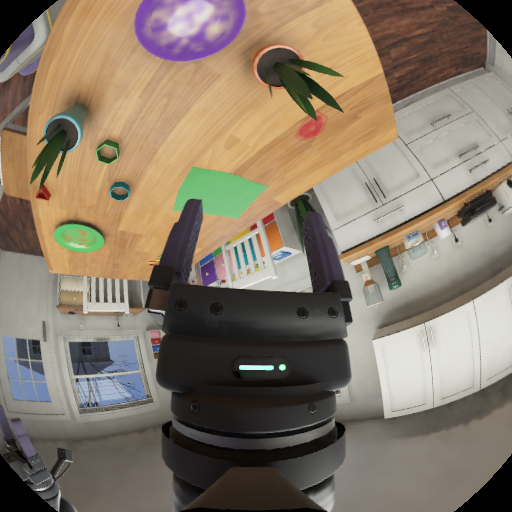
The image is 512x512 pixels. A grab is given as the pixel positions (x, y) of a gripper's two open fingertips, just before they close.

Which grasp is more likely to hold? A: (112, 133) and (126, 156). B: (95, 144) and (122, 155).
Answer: B

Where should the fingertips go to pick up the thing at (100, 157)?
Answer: [[93, 146], [123, 155]]

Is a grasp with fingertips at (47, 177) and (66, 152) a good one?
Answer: Yes

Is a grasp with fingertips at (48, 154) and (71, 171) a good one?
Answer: Yes

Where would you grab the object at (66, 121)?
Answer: [[33, 140], [66, 172]]

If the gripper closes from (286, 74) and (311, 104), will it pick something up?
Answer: Yes

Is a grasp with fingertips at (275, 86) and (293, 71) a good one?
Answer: No

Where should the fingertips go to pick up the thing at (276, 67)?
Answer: [[287, 102], [320, 79]]

